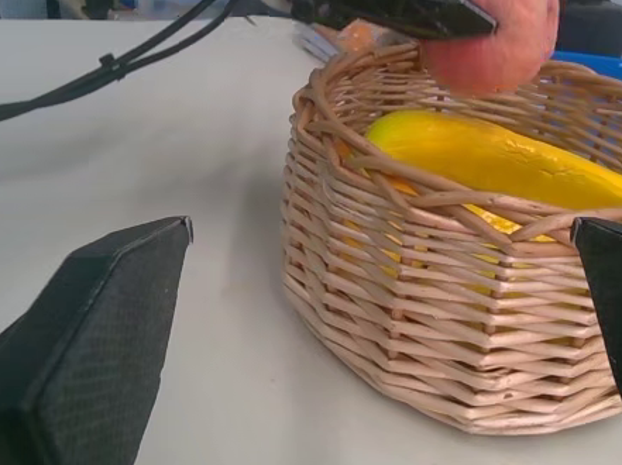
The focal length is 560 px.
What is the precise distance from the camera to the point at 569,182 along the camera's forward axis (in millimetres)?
268

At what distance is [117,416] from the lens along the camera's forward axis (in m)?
0.073

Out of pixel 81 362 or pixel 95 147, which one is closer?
pixel 81 362

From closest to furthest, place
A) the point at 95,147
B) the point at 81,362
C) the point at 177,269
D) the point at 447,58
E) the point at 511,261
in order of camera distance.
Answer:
1. the point at 81,362
2. the point at 177,269
3. the point at 511,261
4. the point at 447,58
5. the point at 95,147

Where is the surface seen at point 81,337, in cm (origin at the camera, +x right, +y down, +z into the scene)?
(-2.5, 1.2, 6.4)

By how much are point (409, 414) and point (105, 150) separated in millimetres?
280

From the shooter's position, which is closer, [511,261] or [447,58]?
[511,261]

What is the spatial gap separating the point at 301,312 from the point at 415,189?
0.316 ft

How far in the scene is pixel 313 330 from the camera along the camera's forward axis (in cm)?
25.8

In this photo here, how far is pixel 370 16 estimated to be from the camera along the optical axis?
0.757 feet

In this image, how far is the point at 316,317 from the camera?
250 millimetres

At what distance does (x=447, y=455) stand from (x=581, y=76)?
22.7 cm

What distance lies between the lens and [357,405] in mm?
233

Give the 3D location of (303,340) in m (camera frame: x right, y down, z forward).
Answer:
(-0.003, 0.050, 0.263)

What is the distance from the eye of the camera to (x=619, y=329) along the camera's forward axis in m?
0.083

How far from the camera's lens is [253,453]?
0.702 ft

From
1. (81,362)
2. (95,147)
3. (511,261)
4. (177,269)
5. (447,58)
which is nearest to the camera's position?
(81,362)

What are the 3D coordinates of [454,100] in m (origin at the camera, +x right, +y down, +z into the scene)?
(0.092, -0.084, 0.345)

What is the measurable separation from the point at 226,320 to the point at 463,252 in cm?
12.8

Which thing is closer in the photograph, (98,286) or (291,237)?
(98,286)

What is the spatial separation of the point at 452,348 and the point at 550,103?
19.8 centimetres

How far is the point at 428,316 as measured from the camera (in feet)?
0.672
